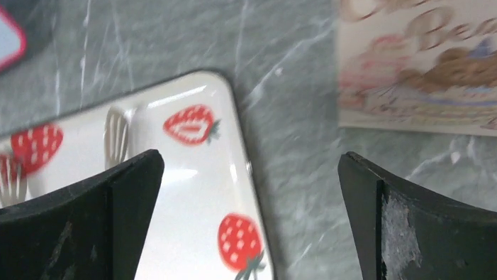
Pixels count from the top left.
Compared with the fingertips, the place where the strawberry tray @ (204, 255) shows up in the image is lower.
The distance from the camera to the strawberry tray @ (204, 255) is 29cm.
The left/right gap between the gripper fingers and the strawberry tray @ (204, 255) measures 5cm to the left.
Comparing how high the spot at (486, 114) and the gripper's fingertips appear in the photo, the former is higher.
